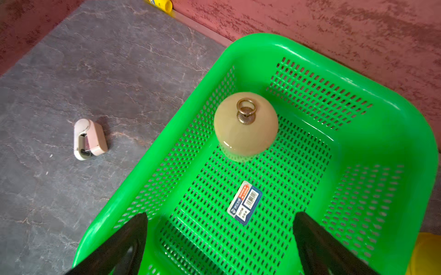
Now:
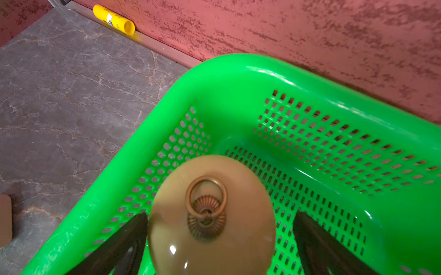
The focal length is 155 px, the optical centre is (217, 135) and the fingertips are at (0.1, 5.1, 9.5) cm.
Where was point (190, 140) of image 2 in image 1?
[228, 87]
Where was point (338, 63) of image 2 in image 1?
[326, 43]
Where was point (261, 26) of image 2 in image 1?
[277, 14]
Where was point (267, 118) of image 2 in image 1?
[277, 77]
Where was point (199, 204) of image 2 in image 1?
[243, 109]
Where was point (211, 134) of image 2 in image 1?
[239, 86]
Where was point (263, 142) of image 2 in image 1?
[272, 97]
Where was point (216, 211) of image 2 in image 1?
[251, 112]
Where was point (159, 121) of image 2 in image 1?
[218, 72]
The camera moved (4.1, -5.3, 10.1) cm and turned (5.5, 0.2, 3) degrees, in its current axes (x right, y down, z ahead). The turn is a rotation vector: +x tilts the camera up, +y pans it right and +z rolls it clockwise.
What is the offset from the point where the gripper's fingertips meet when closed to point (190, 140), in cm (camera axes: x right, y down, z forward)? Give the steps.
In image 1: (228, 87)
Lens distortion: small, but non-square pixels can throw off triangulation
Depth by eye ≈ 16.1 cm
Right of the camera = (x − centre x) × depth ÷ focal length = (190 − 217) × 16.1 ÷ 155 = -2.8 cm
Down from the camera = (y − centre y) × depth ÷ focal length = (140 − 135) × 16.1 ÷ 155 = 0.5 cm
From the fingertips = (right, down, depth) − fingertips = (-2.8, 0.5, 16.1) − (0.1, 5.1, 9.5) = (-2.9, -4.6, 6.6) cm
Is that point where the fingertips would close? no
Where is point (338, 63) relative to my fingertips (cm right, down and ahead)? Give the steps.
In image 1: (326, 43)
Lens distortion: small, but non-square pixels can throw off triangulation
Depth by eye ≈ 16.8 cm
Right of the camera ≈ 13.2 cm
Down from the camera ≈ -7.3 cm
From the fingertips = (right, down, depth) − fingertips = (13.2, -7.3, 16.8) − (0.1, 5.1, 9.5) = (13.1, -12.4, 7.3) cm
Is that point where the fingertips would close? no
